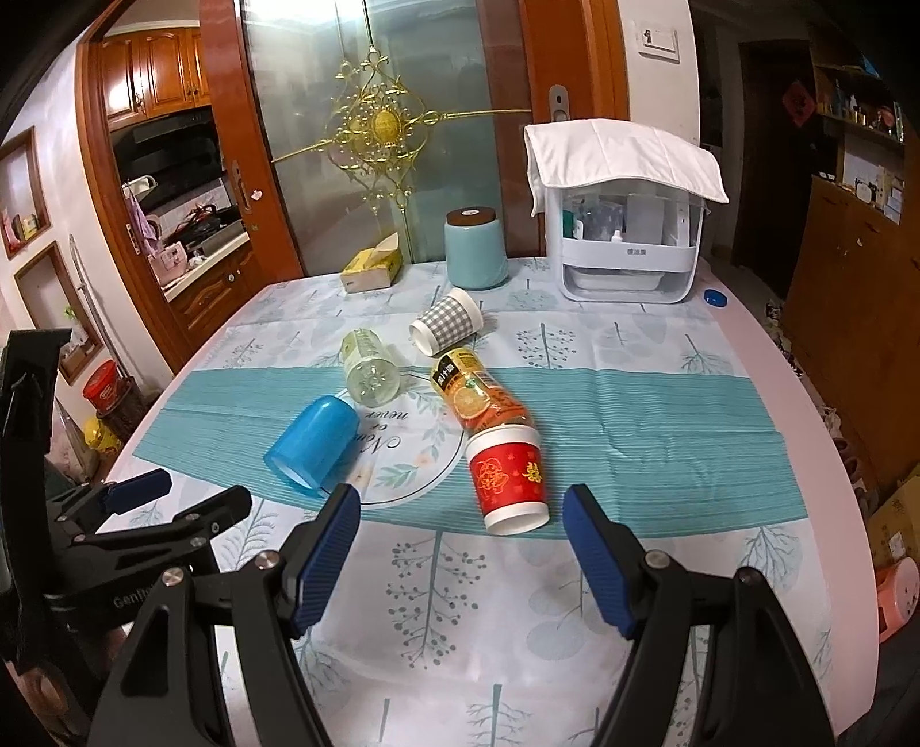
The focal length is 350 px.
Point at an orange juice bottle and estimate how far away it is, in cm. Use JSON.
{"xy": [480, 403], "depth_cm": 32.9}
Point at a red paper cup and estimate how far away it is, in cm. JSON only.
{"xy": [506, 468], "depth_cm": 27.3}
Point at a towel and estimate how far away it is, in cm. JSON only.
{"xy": [579, 151], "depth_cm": 37.4}
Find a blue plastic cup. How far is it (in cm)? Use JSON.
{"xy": [314, 442], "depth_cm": 32.9}
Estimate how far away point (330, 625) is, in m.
0.238
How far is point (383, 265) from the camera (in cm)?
64.8
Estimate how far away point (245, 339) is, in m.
0.616
